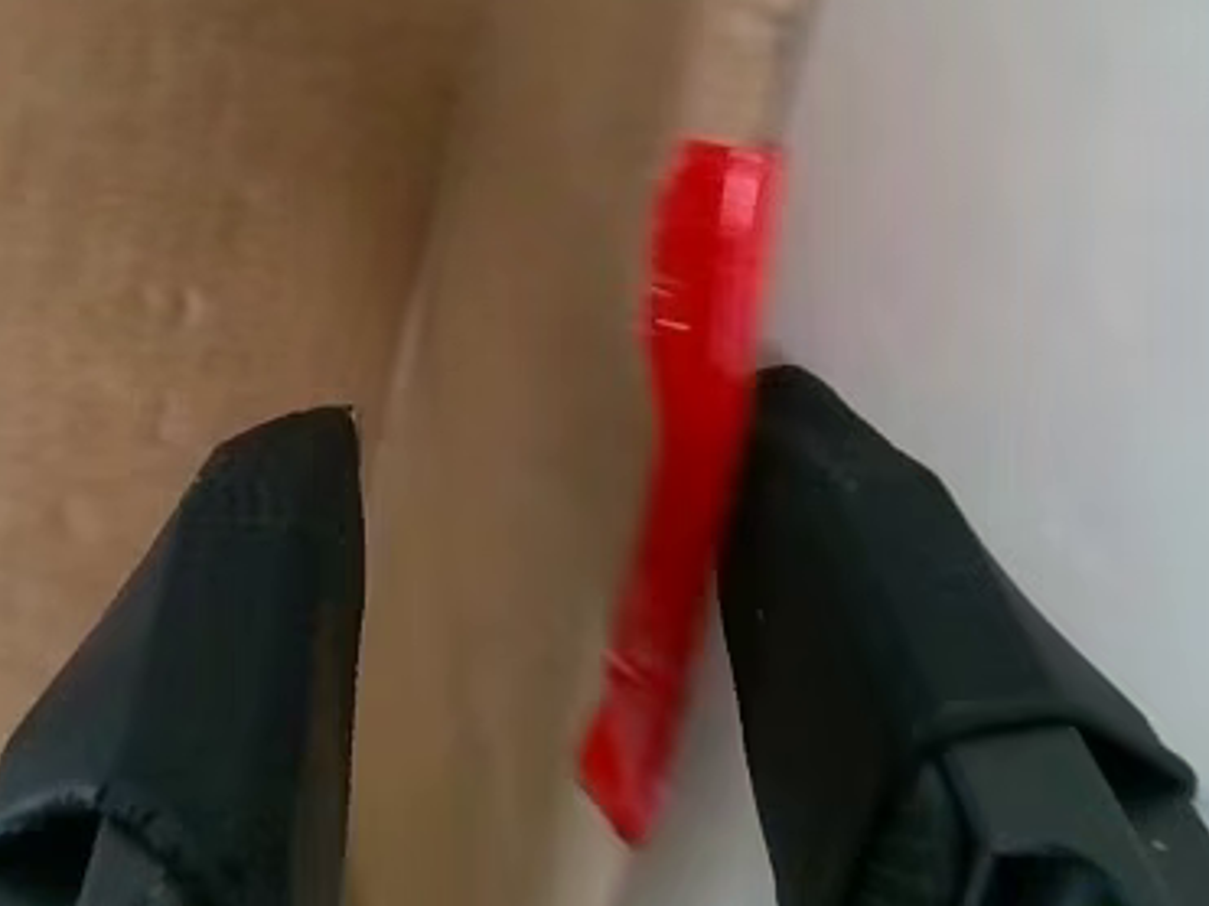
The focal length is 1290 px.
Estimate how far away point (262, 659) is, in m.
0.06
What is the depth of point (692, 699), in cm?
8.6
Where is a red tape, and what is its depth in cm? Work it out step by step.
Location: (715, 213)
Endpoints: (629, 842), (726, 148)
Apparent size = √((726 - 629)² + (842 - 148)²) = 701 px
Actual size ≈ 4.7 cm
Depth = focal length × actual size / apparent size = 1290 × 4.7 / 701 = 8.6 cm
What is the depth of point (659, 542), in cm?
8.3
